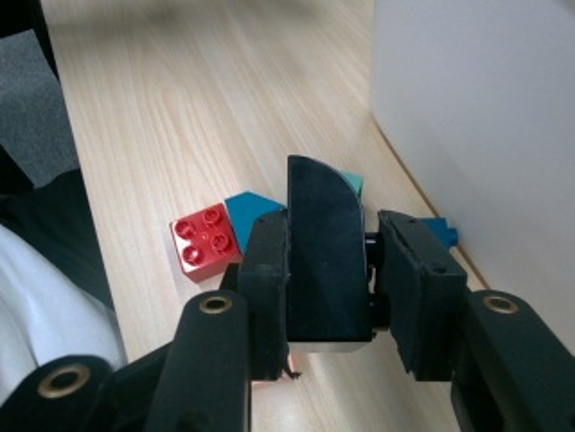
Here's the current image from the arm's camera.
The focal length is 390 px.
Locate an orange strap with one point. I can't spot any orange strap.
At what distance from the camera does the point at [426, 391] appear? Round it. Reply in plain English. 0.18 m or so.
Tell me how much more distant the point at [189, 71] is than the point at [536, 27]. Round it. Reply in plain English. About 0.19 m further away.
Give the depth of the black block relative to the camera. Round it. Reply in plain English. About 0.10 m.
